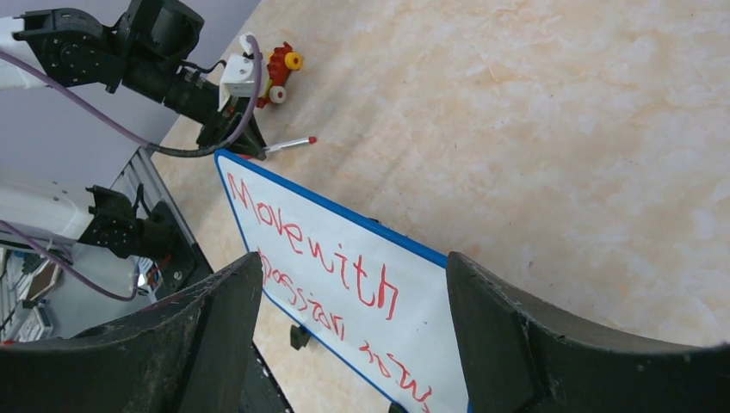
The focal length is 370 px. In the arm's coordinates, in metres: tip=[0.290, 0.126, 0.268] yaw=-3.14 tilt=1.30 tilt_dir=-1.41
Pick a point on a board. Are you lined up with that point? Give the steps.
Board: at (355, 280)
Where the gripper would land if lowered vertically: (432, 294)
Gap right in the picture: about -0.069 m
Gap up in the picture: about 0.021 m
Picture right, in the arm's axes = (cos(yaw), sin(yaw)) = (cos(-3.14), sin(-3.14)) = (-1.000, -0.002)
Picture up, in the arm's axes = (-sin(yaw), cos(yaw)) = (0.002, -1.000)
Move = gap right * picture right + gap up * picture up = -0.069 * (-1.000, -0.002) + 0.021 * (0.002, -1.000) = (0.069, -0.021) m
Target = tip + move = (0.290, 0.126) + (0.069, -0.021) = (0.359, 0.105) m
Length of the move = sqrt(0.069^2 + (-0.021)^2) = 0.072 m
Lined up (within 0.02 m)? 0.072 >= 0.02, so no
